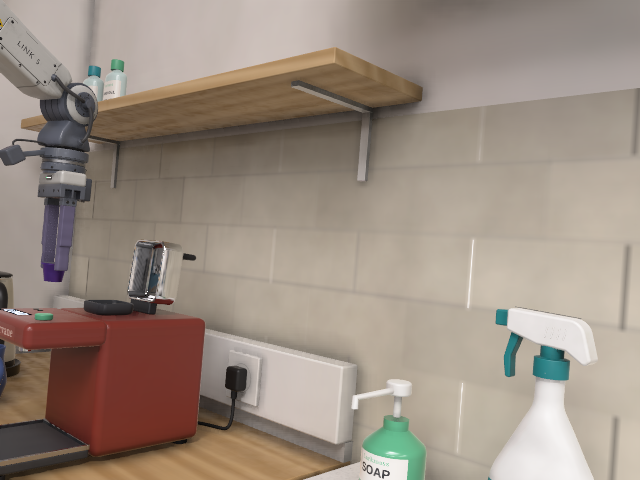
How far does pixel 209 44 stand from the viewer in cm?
128.2

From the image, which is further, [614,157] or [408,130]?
[408,130]

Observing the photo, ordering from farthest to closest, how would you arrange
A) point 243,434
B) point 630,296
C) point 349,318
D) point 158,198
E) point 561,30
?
point 158,198 > point 243,434 > point 349,318 > point 561,30 > point 630,296

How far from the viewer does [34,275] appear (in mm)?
1574

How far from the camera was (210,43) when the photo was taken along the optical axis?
1.279 m

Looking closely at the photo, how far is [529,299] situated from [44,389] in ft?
3.170

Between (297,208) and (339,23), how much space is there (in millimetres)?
324

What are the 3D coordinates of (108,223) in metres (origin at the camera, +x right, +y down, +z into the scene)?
(-0.533, -0.042, 1.520)

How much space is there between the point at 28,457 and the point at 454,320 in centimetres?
59.3

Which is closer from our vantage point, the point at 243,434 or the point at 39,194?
the point at 39,194

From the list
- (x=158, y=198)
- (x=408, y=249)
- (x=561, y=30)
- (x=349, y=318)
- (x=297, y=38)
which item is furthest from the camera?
(x=158, y=198)

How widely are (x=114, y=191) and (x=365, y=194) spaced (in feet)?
2.640

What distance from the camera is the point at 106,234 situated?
152.3cm

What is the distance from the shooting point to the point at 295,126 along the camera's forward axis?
1085 mm

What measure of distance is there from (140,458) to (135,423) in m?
0.051

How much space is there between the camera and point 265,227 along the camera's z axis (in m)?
1.119

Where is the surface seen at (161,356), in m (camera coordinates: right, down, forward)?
(-0.239, 0.176, 0.911)

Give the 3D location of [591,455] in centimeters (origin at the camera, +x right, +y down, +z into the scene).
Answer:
(31.8, 25.2, 70.6)

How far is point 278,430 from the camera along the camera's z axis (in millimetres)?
1032

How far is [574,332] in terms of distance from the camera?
0.562 meters

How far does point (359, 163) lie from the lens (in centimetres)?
96.7

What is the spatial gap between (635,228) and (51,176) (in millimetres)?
802

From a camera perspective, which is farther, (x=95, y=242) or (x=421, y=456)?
(x=95, y=242)
